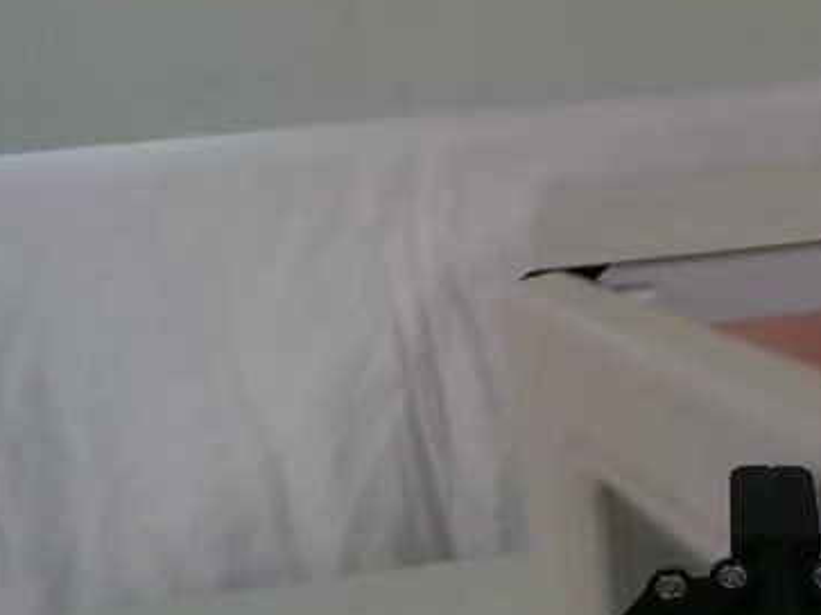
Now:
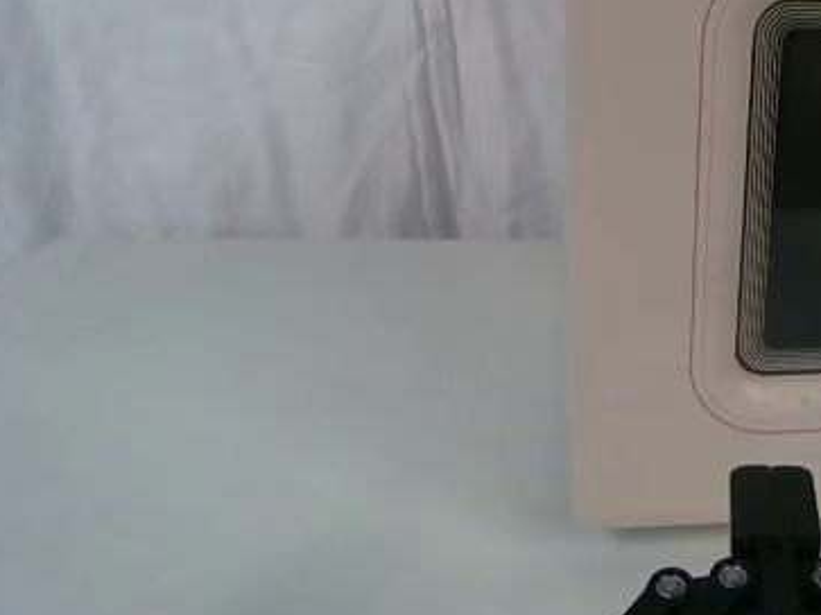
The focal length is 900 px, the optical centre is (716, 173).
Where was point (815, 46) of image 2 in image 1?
hidden
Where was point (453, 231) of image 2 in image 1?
[447, 545]
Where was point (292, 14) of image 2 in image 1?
[288, 366]
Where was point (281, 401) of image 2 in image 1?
out of view
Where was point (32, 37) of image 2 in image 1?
[48, 418]
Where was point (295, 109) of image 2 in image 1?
[293, 451]
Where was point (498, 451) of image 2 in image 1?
out of view
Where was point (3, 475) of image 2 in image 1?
out of view
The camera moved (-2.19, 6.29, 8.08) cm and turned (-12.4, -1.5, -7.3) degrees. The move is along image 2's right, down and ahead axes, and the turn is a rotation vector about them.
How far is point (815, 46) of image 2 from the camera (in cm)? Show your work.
Match in image 1: hidden, so can't triangulate
Depth by eye ~ 26.0 cm
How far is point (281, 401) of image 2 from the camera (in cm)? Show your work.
Match in image 1: out of view, so can't triangulate
Depth by eye ~ 40.3 cm
